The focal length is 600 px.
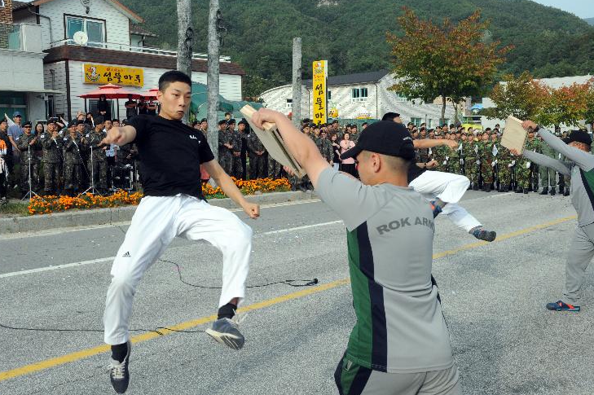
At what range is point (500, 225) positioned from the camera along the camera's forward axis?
38.5 feet

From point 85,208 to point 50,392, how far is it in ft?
28.4

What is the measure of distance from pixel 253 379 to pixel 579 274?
146 inches

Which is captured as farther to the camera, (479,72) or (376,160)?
(479,72)

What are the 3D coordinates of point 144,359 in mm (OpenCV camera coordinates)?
(-1217, 1294, 4749)

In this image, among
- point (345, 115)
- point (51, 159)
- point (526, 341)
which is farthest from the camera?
point (345, 115)

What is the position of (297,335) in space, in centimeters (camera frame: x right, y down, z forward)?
(1, 123, 534)

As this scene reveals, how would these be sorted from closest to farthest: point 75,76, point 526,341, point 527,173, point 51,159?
1. point 526,341
2. point 51,159
3. point 527,173
4. point 75,76

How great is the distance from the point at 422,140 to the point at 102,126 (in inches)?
437

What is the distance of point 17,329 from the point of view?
542 cm

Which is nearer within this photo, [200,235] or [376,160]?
[376,160]

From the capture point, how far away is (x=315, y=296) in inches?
258

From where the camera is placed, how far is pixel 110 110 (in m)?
27.6

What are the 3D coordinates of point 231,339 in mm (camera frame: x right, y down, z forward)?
(-399, 856, 3605)

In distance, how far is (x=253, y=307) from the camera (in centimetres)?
613

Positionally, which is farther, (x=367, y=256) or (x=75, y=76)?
(x=75, y=76)

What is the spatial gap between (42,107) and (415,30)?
59.6 ft

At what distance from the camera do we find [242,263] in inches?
158

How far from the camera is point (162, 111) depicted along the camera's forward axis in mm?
4280

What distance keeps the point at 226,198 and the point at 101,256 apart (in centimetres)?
607

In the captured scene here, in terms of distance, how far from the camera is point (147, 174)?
418 cm

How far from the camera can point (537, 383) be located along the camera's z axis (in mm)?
4444

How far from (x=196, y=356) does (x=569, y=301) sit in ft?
12.7
